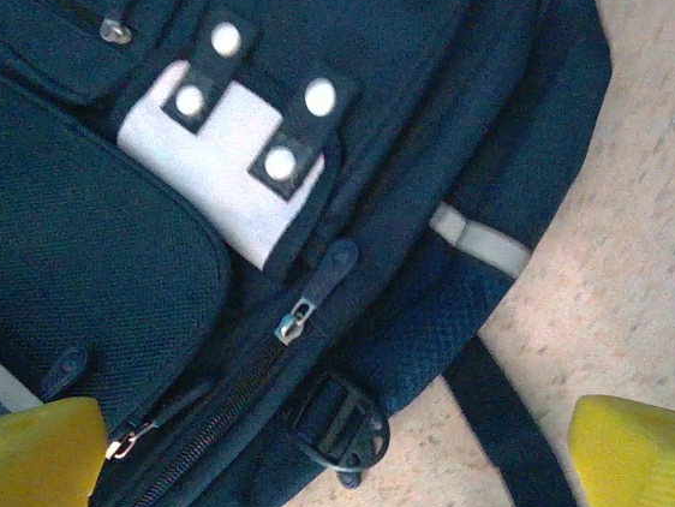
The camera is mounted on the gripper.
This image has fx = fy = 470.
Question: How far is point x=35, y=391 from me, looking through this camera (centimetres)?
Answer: 18 cm

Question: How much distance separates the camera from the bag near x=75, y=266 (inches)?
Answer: 8 in

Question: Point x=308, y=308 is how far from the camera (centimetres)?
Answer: 19 cm

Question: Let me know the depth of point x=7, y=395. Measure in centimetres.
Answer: 17 cm

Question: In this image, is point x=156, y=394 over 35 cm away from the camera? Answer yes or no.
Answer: no

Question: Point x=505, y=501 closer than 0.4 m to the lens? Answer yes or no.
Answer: yes

